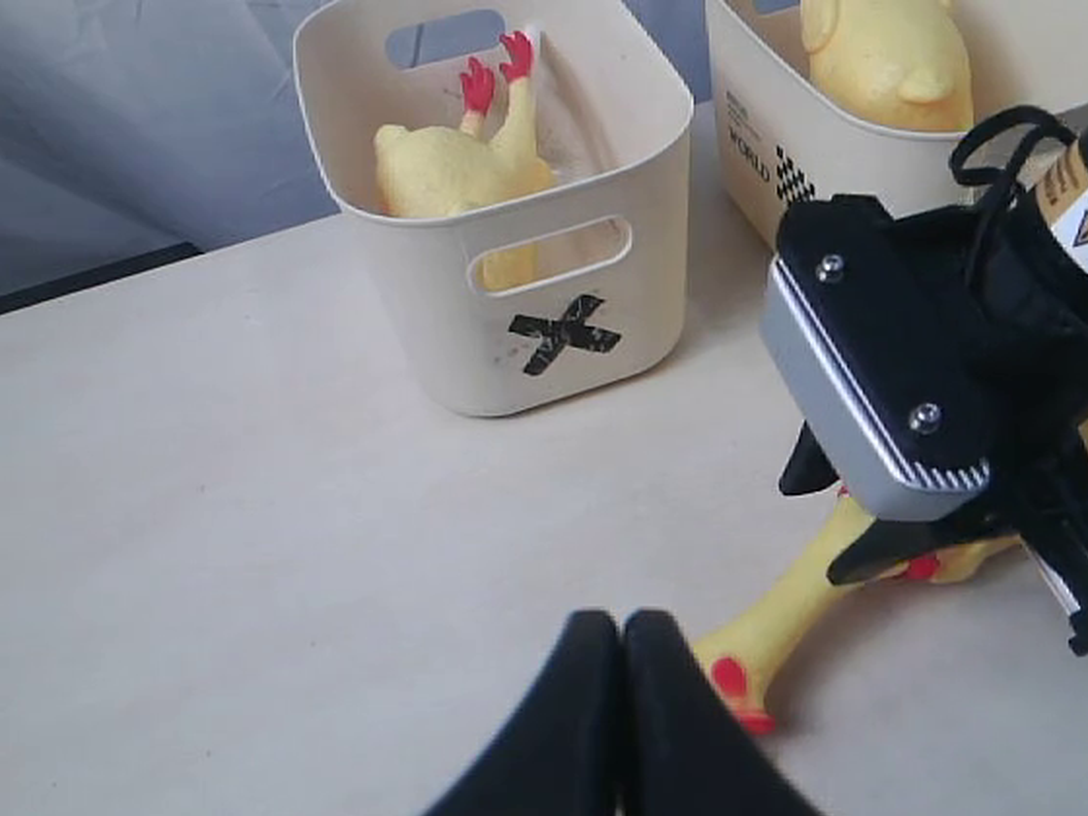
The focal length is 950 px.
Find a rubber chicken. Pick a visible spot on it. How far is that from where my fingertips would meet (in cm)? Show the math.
Where the fingertips would meet: pixel (625, 677), depth ≈ 12.0 cm
Rubber chicken: pixel (890, 59), depth ≈ 49.7 cm
Ahead = object depth - fingertip depth = 49.7 - 12.0 = 37.7 cm
Right of the fingertips ≈ 14.2 cm
Down from the fingertips ≈ -21.9 cm
Total distance = √(ahead² + right² + down²) = √(37.7² + 14.2² + (-21.9)²) = 45.9 cm
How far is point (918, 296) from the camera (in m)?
0.24
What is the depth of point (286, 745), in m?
0.41
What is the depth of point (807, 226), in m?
0.25
